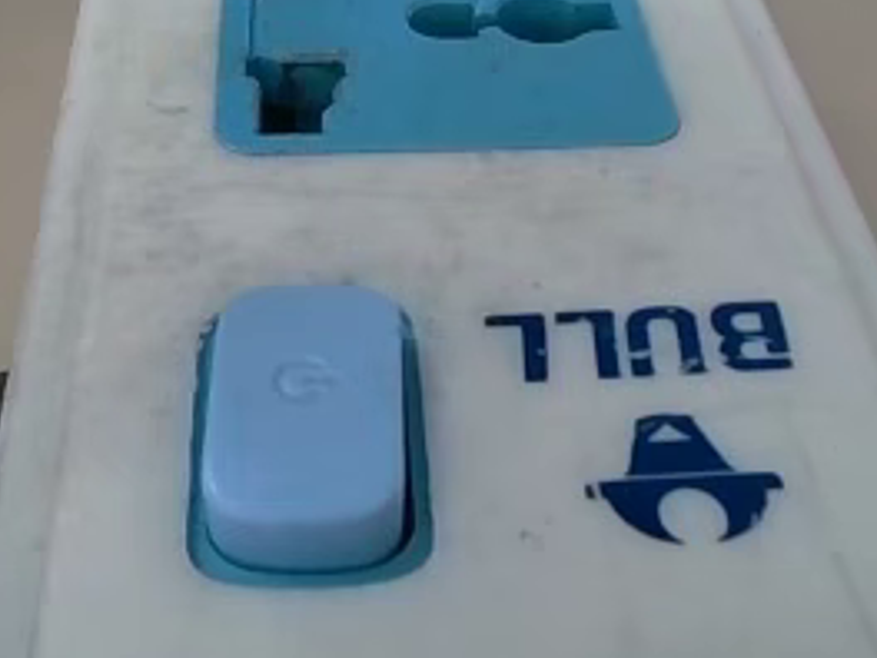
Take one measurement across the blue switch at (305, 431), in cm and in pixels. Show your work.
Actual size ≈ 1.6 cm
Edges: (305, 287), (305, 576)
Size in the image = 576 - 287 = 289 px
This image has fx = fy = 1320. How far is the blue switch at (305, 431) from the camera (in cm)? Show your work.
Distance from the camera = focal length × actual size / size in the image = 1320 × 1.6 / 289 = 7.3 cm
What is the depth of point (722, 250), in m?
0.079
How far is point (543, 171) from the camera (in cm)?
8.5
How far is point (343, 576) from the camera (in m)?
0.065
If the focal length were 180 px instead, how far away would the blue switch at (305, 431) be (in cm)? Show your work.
Distance from the camera = focal length × actual size / size in the image = 180 × 1.6 / 289 = 1.0 cm
